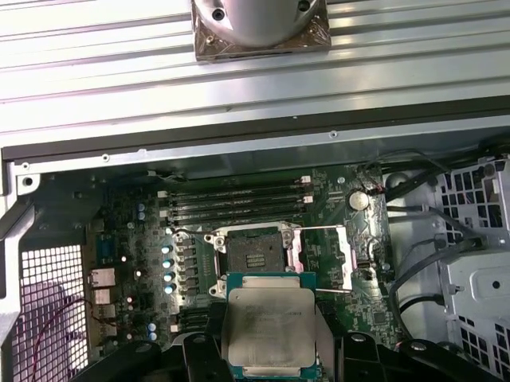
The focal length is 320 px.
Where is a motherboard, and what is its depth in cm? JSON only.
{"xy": [169, 239], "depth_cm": 33.4}
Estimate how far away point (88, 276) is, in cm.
30.3
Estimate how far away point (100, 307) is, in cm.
31.2
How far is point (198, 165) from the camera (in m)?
0.29
